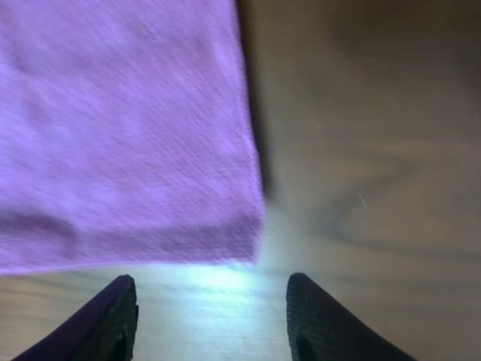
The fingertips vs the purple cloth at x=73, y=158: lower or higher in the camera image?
lower
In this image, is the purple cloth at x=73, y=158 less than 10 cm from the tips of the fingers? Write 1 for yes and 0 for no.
0
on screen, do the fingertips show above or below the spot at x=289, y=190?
below
